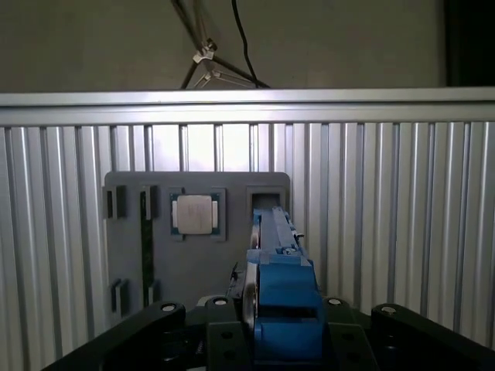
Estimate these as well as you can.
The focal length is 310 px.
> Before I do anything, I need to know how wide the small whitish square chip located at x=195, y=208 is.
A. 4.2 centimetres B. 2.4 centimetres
A
